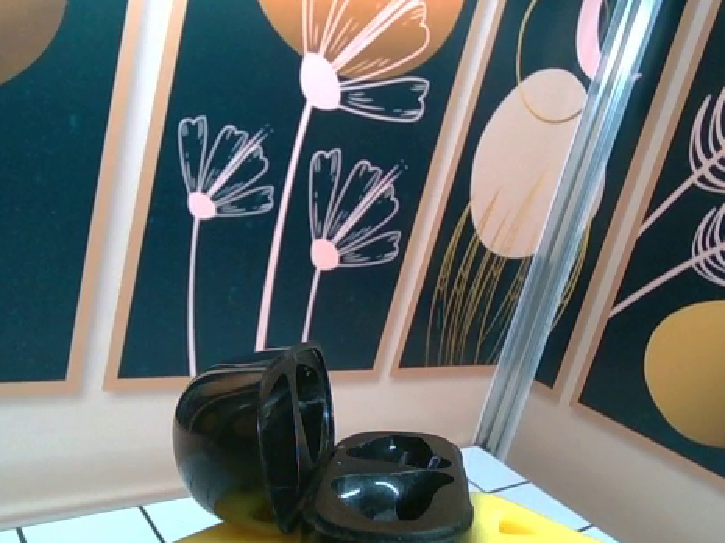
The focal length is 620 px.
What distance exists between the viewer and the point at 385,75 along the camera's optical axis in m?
0.63

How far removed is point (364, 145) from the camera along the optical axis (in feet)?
2.10

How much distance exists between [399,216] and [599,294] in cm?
33.3

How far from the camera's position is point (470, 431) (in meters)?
0.92

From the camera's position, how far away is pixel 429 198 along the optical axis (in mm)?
719

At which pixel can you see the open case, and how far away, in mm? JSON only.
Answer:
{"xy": [384, 528], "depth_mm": 70}

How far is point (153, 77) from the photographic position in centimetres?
49.2

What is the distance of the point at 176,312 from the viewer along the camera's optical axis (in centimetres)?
56.5

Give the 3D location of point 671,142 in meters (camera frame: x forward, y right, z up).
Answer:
(0.787, 0.396, 0.165)

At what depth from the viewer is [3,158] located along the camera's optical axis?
446 millimetres

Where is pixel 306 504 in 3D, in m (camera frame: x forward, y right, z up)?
(0.074, -0.007, -0.028)

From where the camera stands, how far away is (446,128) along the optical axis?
27.65 inches

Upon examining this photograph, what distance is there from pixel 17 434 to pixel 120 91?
11.48 inches

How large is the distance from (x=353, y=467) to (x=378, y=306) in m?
0.64

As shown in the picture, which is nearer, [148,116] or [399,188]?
[148,116]

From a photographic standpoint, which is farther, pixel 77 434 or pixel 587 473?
pixel 587 473

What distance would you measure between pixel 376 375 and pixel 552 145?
1.277 feet
